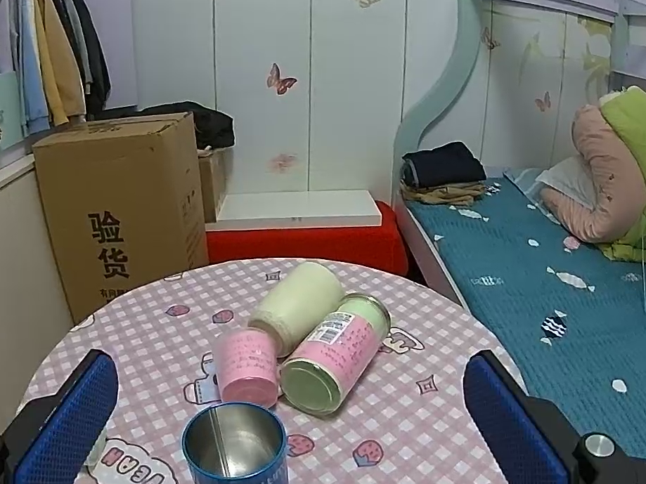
Tell me how wide the green-and-pink can at pixel (334,355) is.
(a) 0.10 metres
(b) 0.07 metres
=> (b) 0.07 metres
I want to know how far the green-and-pink can at pixel (334,355) is from the pink checked cloth at pixel (356,478).
(a) 0.02 metres
(b) 0.12 metres
(c) 0.06 metres
(d) 0.03 metres
=> (b) 0.12 metres
Quick check: how far is the cream cup at pixel (295,303) from the teal mattress at pixel (638,310)?
(a) 1.07 metres
(b) 0.55 metres
=> (a) 1.07 metres
Which lies at a shorter distance from the camera: the cream cup at pixel (295,303) or the tall cardboard box at pixel (127,206)?
(a) the tall cardboard box
(b) the cream cup
=> (b) the cream cup
The green-and-pink can at pixel (334,355) or the blue steel cup at pixel (237,478): which one is farther away from the camera?
(a) the green-and-pink can
(b) the blue steel cup
=> (a) the green-and-pink can
